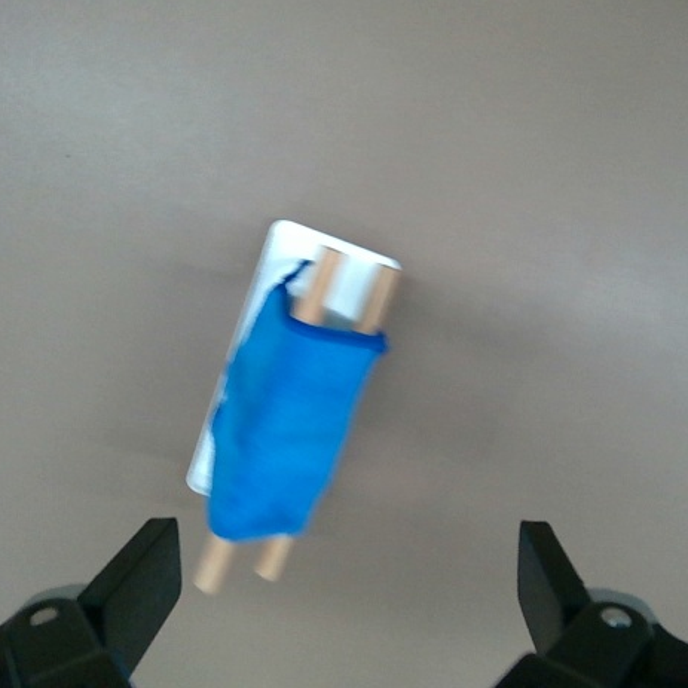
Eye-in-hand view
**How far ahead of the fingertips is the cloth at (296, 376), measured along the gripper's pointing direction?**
approximately 7.4 in

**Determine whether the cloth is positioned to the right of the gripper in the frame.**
no

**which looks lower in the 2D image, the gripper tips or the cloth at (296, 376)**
the gripper tips

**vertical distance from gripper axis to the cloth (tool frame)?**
up: 0.9 in

